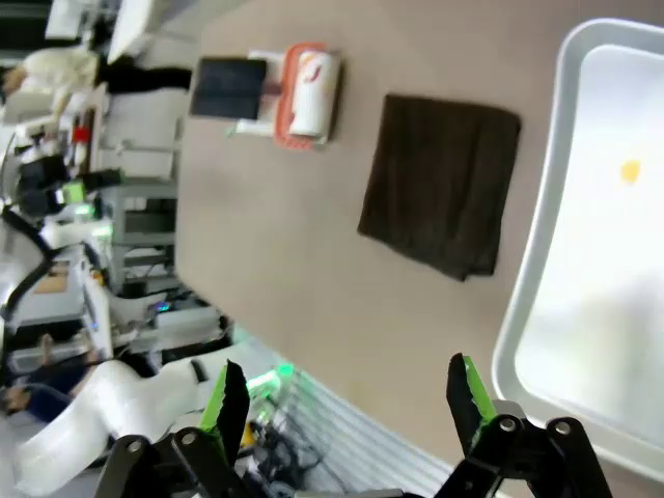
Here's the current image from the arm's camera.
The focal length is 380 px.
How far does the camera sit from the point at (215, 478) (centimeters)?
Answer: Around 7.5 cm.
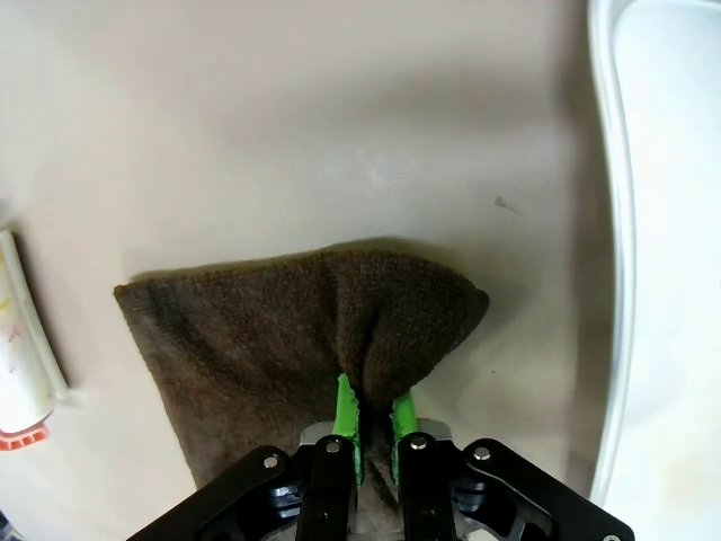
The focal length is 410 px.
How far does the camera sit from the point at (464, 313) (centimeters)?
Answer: Around 13.9 cm.
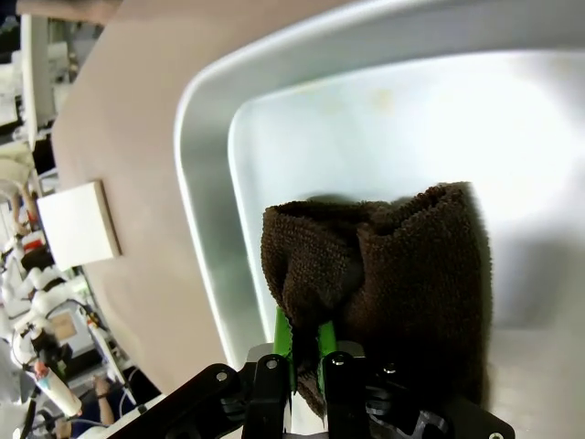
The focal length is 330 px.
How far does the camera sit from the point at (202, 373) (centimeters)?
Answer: Around 9.5 cm.
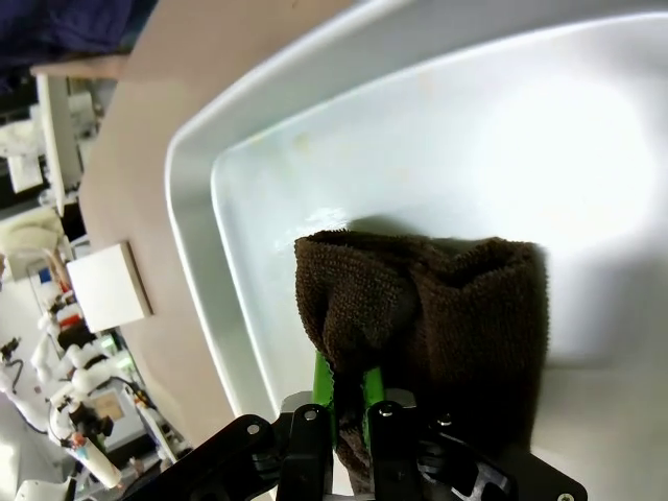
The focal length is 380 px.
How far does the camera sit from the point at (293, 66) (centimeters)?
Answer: Around 12.0 cm.
